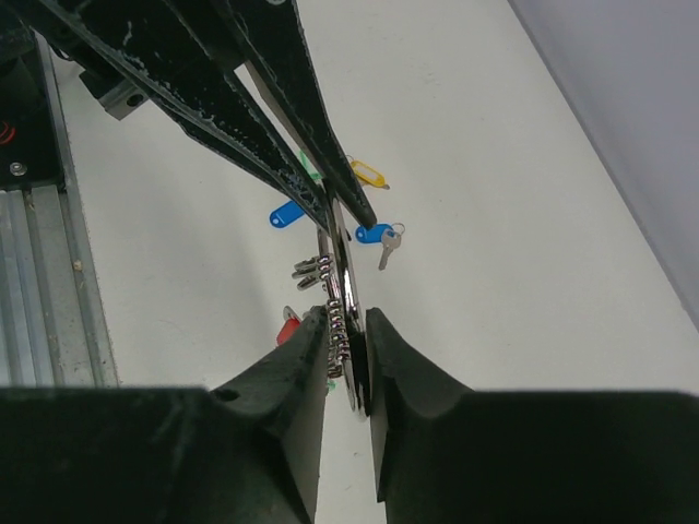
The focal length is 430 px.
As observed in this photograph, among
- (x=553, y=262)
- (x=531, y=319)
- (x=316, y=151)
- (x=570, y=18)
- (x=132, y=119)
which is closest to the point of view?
(x=316, y=151)

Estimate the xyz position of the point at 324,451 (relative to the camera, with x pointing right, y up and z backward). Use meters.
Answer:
(-0.025, -0.178, -0.404)

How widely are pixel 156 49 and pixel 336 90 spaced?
0.50 meters

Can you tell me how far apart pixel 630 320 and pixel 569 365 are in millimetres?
127

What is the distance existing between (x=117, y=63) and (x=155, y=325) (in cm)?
34.6

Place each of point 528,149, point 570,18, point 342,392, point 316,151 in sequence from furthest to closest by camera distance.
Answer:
point 570,18 → point 528,149 → point 342,392 → point 316,151

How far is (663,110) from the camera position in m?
0.58

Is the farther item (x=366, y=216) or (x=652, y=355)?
(x=652, y=355)

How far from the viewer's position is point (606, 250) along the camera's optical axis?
23.26 inches

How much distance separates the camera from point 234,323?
42.3 cm

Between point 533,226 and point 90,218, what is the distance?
52.8 cm

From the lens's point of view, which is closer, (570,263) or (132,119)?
(132,119)

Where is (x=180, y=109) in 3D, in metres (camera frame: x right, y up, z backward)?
(-0.046, 0.042, -0.113)

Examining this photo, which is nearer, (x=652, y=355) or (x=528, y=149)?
(x=652, y=355)

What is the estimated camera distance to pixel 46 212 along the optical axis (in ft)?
1.36

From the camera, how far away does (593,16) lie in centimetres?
63.8

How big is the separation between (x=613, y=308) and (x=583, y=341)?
74mm

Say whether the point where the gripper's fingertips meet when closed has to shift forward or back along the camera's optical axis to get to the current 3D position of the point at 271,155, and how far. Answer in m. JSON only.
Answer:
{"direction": "back", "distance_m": 0.024}

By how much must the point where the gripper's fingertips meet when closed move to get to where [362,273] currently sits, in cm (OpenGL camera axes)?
(1.4, 0.8, -33.0)

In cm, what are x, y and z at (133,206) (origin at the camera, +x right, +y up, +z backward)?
(-22.5, 6.0, -43.7)

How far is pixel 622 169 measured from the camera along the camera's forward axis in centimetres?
64.9

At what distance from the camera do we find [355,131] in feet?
1.79

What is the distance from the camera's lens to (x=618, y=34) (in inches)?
24.11

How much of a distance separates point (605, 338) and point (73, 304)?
0.60m

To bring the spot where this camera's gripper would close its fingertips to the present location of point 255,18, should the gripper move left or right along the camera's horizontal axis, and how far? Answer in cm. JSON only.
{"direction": "left", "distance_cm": 2.3}

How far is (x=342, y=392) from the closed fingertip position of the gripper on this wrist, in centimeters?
30.0

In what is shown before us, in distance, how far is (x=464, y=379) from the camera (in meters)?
0.47
